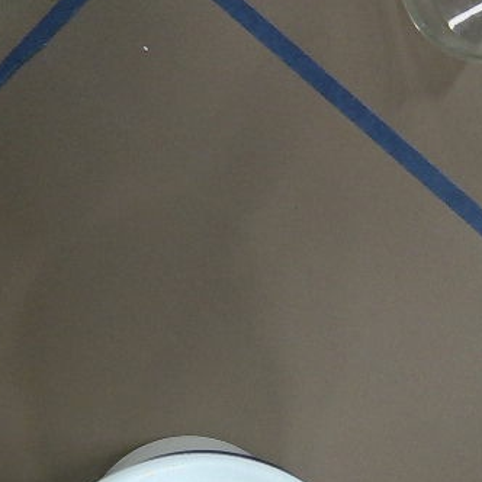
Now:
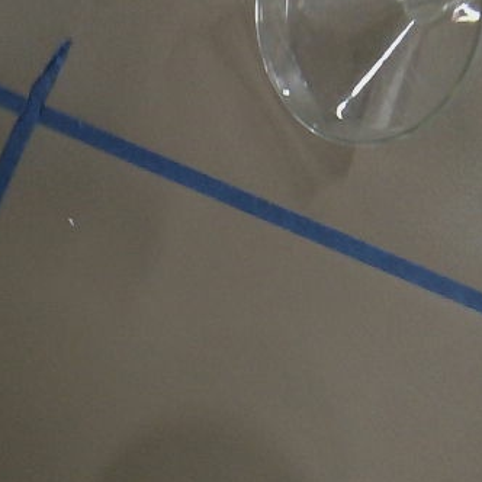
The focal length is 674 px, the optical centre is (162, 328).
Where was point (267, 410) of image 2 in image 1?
[277, 301]
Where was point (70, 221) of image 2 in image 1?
[145, 47]
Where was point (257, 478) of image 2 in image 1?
[243, 365]
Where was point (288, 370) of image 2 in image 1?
[312, 269]
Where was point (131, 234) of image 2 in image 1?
[202, 79]
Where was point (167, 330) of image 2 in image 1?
[205, 186]
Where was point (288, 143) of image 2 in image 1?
[393, 42]
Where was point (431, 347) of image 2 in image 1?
[467, 297]
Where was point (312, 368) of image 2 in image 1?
[338, 275]
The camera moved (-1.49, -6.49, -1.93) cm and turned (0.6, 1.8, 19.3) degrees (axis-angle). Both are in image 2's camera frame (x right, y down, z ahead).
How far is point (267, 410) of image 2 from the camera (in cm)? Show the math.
Same point in image 1: (277, 301)
Lens distortion: small
Without the rotation = (277, 301) rotated by (-0.6, -1.8, -19.3) degrees = (242, 275)
Parallax in y = 275 − 410 = -135 px
Pixels from centre = 275 − 328 = -53 px
Depth = (focal length × move down − pixels from centre × move ahead) ÷ parallax = (674 × (-6.49) − (-53) × (-1.93)) ÷ (-135) = (-4374.26 − 102.29) ÷ (-135) = -4476.55 ÷ (-135) = 33.2 cm
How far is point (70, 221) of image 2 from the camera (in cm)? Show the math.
Same point in image 1: (145, 47)
Lens distortion: small
Without the rotation = (145, 47) rotated by (-0.6, -1.8, -19.3) degrees = (34, 79)
Parallax in y = 79 − 221 = -142 px
Pixels from centre = 79 − 328 = -249 px
Depth = (focal length × move down − pixels from centre × move ahead) ÷ parallax = (674 × (-6.49) − (-249) × (-1.93)) ÷ (-142) = (-4374.26 − 480.57) ÷ (-142) = -4854.83 ÷ (-142) = 34.2 cm
